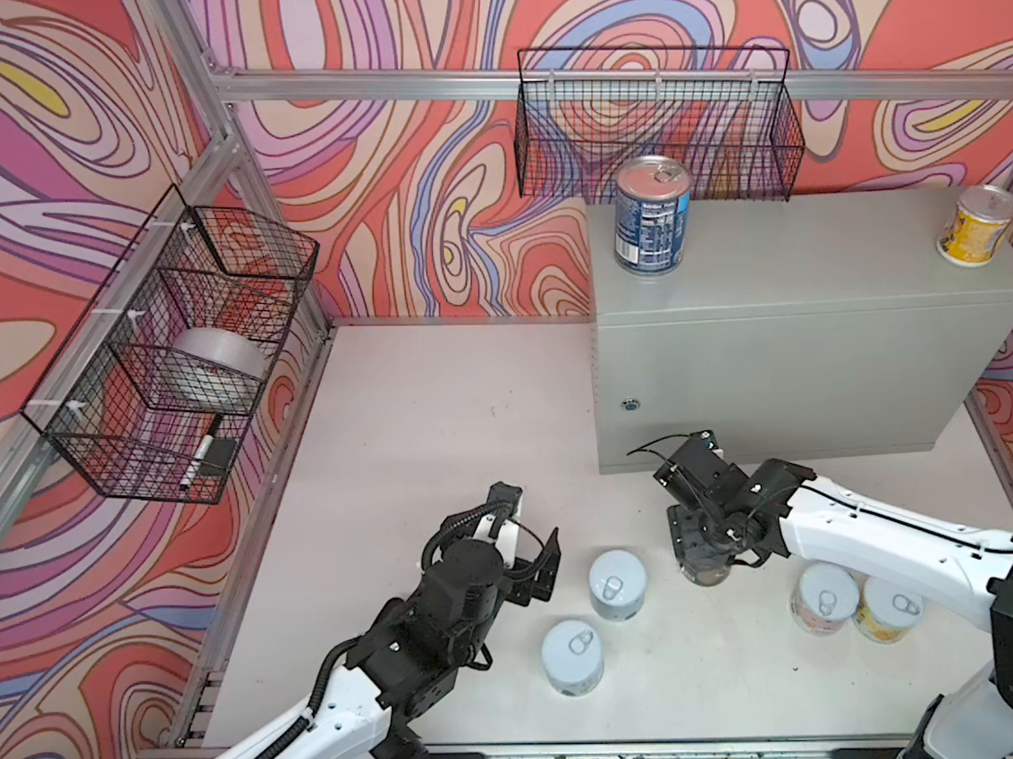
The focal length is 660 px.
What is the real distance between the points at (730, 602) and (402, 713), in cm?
47.4
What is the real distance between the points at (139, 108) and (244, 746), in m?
0.746
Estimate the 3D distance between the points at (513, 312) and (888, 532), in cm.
88.4
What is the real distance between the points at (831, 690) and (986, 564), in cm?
44.1
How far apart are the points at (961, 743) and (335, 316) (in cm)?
116.9
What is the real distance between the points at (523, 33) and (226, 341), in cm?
55.9
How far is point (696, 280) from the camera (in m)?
0.817
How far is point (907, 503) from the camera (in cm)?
99.1
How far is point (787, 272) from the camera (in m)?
0.809
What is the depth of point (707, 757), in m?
0.781
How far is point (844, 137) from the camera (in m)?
1.026
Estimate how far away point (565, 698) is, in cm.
80.6
